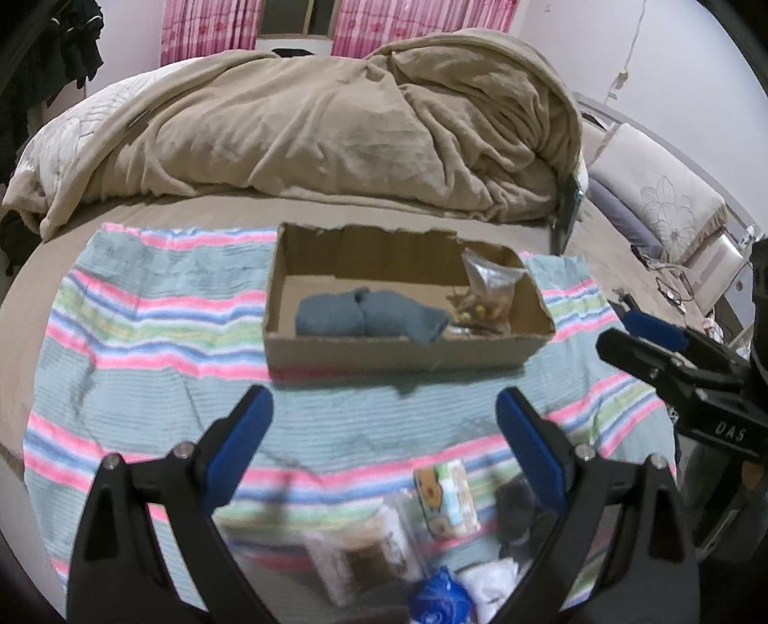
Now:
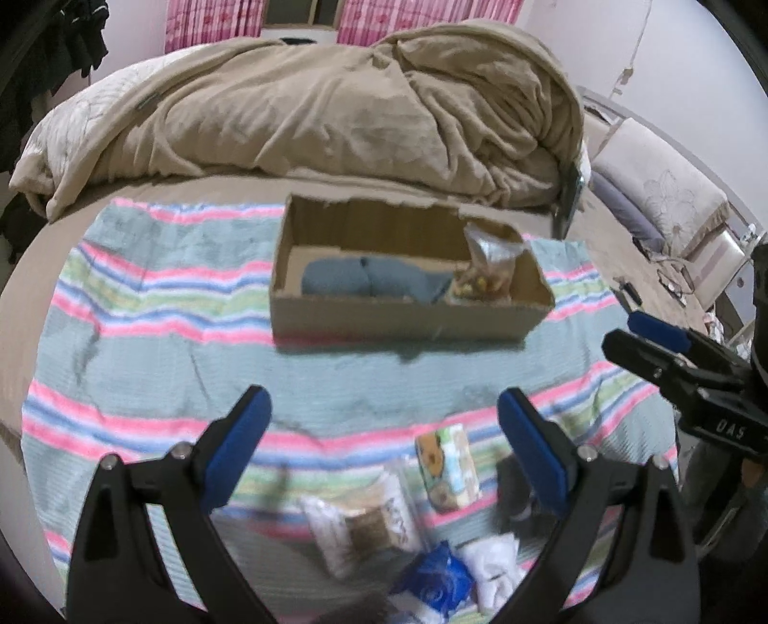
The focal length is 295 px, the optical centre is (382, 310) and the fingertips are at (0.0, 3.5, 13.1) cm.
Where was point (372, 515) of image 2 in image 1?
[372, 549]
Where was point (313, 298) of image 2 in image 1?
[307, 339]
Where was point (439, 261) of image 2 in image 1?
[436, 287]
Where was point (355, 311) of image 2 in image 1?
[351, 351]
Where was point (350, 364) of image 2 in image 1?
[347, 400]
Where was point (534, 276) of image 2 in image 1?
[534, 300]
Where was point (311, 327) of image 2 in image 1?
[307, 364]
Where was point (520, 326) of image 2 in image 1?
[519, 354]
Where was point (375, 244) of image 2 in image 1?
[371, 271]
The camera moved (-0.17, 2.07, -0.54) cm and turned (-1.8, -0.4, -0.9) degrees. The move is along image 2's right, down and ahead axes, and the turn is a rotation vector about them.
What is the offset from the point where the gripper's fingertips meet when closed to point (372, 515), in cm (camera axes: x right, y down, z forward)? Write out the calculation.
Same point in image 1: (372, 549)
Lens distortion: too large to triangulate
Depth by eye: about 16.1 cm
Right of the camera: about -0.6 cm
Down from the camera: about 13.6 cm
From the fingertips = (right, down, depth) - fingertips = (-0.6, 13.6, 16.1) - (0.0, 3.5, 13.1) = (-0.6, 10.1, 3.0) cm
Between the fingers? no
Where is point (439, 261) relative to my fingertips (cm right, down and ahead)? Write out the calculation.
Same point in image 1: (436, 287)
Lens distortion: too large to triangulate
Depth by eye: about 34.3 cm
Right of the camera: about 6.8 cm
Down from the camera: about -5.9 cm
From the fingertips = (right, down, depth) - fingertips = (6.8, -5.9, 34.3) - (0.0, 3.5, 13.1) = (6.8, -9.4, 21.2) cm
Between the fingers? no
